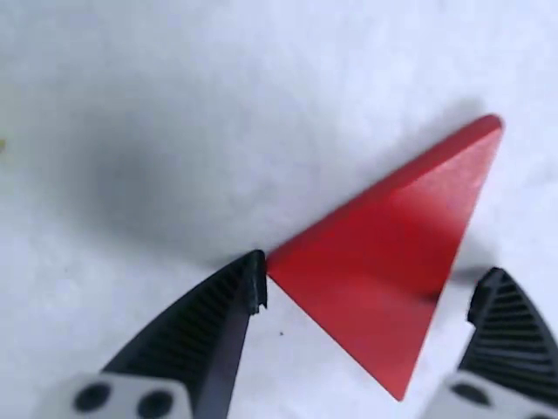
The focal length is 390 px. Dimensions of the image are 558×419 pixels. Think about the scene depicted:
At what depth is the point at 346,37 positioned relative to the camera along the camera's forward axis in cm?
9.3

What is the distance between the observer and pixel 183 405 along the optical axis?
71mm

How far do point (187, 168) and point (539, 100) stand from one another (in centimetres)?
9.5

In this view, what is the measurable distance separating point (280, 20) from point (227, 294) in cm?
6.9

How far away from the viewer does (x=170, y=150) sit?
0.106 metres

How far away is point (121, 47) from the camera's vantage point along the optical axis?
0.308 ft

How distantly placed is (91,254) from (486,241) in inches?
4.86

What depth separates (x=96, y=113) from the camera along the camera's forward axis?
10.2 cm

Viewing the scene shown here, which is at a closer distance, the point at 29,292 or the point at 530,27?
the point at 530,27

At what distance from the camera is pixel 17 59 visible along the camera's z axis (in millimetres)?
94

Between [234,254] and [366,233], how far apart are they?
0.041m

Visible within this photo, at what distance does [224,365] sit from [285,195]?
4.8 cm

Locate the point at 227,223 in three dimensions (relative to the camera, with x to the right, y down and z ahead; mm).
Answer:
(-18, 4, 117)

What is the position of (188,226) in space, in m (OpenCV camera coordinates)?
(-0.030, 0.005, 0.117)

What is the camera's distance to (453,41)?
0.318 ft

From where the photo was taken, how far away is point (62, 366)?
145 millimetres

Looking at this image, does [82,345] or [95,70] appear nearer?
[95,70]

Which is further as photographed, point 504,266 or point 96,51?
point 504,266

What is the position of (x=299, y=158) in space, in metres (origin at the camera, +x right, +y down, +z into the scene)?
(0.003, -0.014, 0.108)

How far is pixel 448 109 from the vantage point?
0.105m

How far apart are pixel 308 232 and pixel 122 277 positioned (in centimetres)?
6.1
